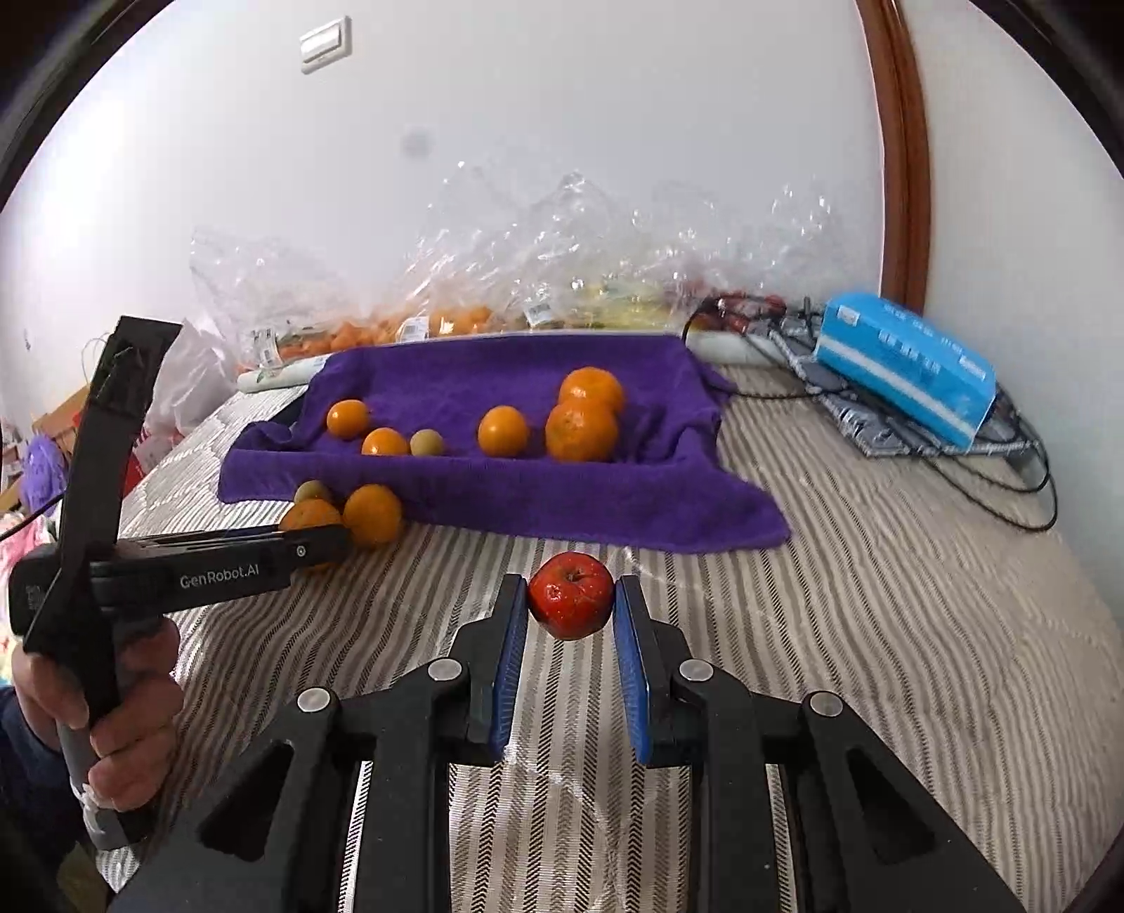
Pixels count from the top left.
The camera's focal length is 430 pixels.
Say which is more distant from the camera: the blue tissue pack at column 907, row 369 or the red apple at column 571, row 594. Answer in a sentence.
As for the blue tissue pack at column 907, row 369 and the red apple at column 571, row 594, the farther away is the blue tissue pack.
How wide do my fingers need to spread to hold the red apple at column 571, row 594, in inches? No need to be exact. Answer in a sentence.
Width-wise, the red apple at column 571, row 594 comes in at 1 inch.
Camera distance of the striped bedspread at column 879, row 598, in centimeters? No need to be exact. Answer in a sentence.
Measured from the camera, the striped bedspread at column 879, row 598 is 16 centimeters away.
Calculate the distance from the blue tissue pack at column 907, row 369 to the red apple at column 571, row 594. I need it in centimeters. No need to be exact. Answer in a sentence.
The vector from the blue tissue pack at column 907, row 369 to the red apple at column 571, row 594 has a length of 31 centimeters.
